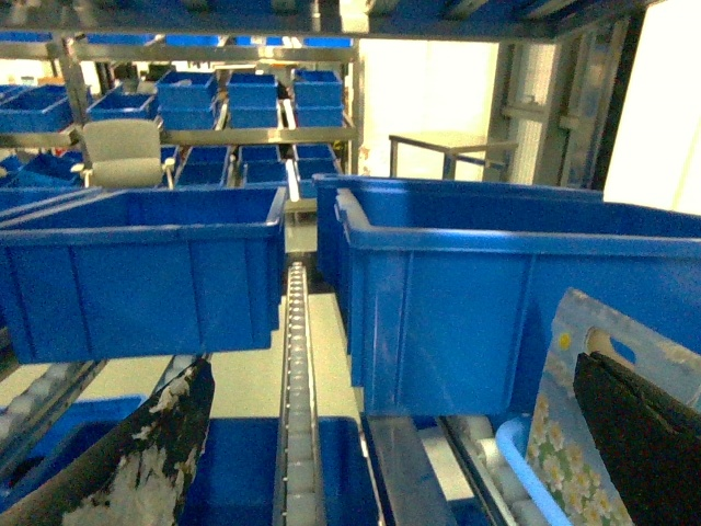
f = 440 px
larger camera distance the spot at (161, 16) or the spot at (507, 506):
spot at (161, 16)
depth to the spot at (367, 425) (cm):
38.8
the spot at (204, 368) depth from viewpoint (cm):
9.3
the spot at (598, 56) or the spot at (399, 299) farther away:
spot at (598, 56)
the spot at (491, 23) z distance from camera (cm):
84.1
